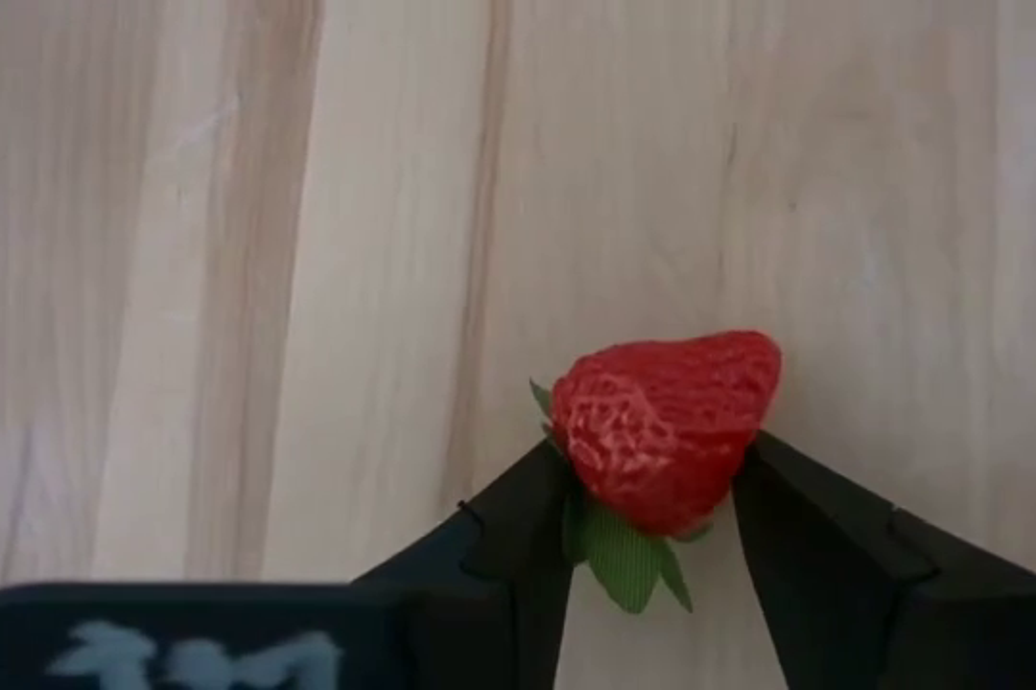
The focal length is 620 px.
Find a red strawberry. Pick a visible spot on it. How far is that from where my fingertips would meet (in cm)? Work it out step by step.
Where the fingertips would meet: pixel (653, 454), depth ~ 10.9 cm
Red strawberry: pixel (660, 403), depth ~ 8.9 cm
Ahead = object depth - fingertip depth = 8.9 - 10.9 = -2.0 cm
Right of the fingertips ~ -0.1 cm
Down from the fingertips ~ -1.1 cm
Total distance = sqrt(ahead**2 + right**2 + down**2) = sqrt((-2.0)**2 + (-0.1)**2 + (-1.1)**2) = 2.3 cm
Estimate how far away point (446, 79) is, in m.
0.134
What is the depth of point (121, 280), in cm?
15.0
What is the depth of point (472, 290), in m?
0.128
